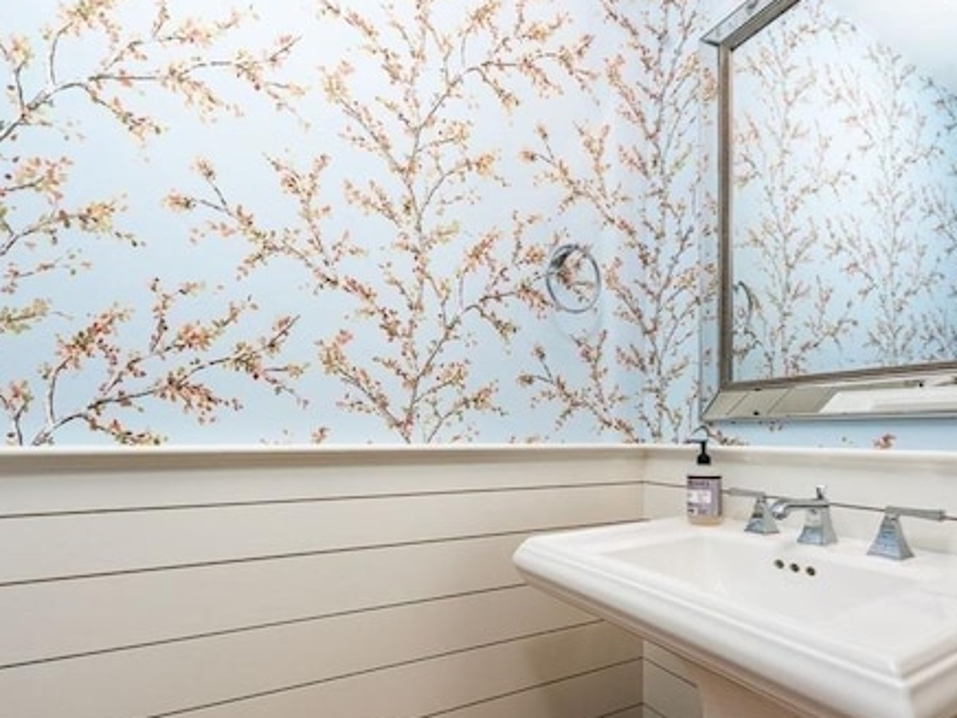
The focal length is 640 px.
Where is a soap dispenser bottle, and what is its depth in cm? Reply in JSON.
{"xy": [703, 492], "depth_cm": 136.1}
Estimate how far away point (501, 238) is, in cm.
142.8
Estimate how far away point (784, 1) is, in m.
1.31
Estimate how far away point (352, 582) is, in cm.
127.1
